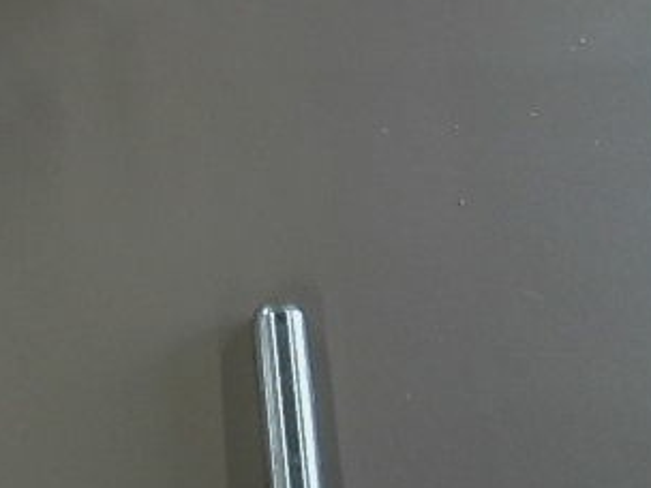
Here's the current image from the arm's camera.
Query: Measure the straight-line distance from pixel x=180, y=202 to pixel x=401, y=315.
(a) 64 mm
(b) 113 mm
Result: (b)
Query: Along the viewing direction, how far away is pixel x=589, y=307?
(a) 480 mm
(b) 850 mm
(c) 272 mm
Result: (a)
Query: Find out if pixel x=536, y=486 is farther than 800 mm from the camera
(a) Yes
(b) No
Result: (b)
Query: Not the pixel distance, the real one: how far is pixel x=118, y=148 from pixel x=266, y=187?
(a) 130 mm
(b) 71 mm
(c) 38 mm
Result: (b)
